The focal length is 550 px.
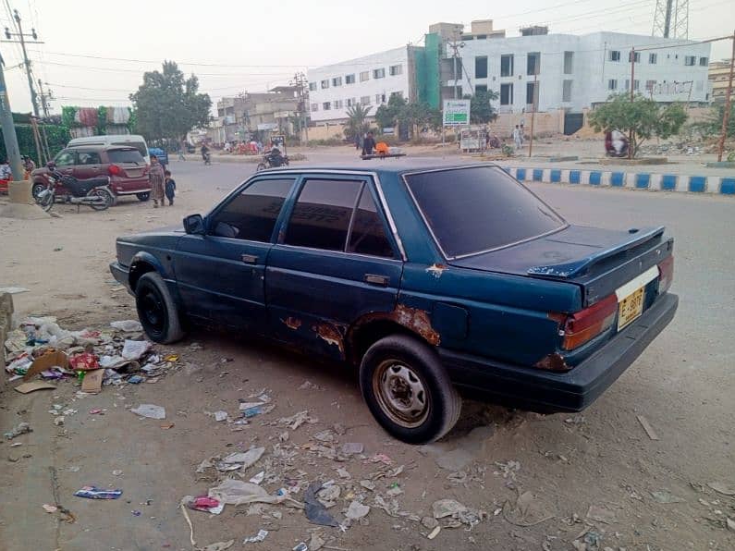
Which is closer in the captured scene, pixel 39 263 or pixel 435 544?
pixel 435 544

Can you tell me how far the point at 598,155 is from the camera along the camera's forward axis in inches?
1083

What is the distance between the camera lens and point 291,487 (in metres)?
3.01

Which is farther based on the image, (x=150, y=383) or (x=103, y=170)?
(x=103, y=170)

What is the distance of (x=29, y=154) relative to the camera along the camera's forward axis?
24.6 m

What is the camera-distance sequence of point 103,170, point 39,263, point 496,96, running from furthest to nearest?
point 496,96
point 103,170
point 39,263

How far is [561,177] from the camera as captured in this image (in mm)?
17157

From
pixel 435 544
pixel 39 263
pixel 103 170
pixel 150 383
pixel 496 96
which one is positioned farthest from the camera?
pixel 496 96

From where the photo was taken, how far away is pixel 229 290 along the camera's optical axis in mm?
4255

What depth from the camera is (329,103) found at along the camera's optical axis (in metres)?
71.7

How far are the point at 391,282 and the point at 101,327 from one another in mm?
3833

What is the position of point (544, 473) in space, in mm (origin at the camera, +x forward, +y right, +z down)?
(3017, 976, 1097)

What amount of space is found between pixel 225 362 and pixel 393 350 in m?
2.06

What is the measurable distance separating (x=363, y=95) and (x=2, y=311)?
212 ft

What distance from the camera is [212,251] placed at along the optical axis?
14.3 ft

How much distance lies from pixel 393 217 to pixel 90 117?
2946 cm

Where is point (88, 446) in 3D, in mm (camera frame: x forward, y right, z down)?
(3464, -1771, 1088)

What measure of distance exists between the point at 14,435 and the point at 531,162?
25.0 meters

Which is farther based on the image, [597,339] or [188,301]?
[188,301]

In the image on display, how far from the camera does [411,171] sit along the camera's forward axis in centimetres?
347

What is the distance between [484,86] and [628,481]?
59625 mm

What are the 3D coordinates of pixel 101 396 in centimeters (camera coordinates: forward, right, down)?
(417, -203, 92)

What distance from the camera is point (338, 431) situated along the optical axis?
3547mm
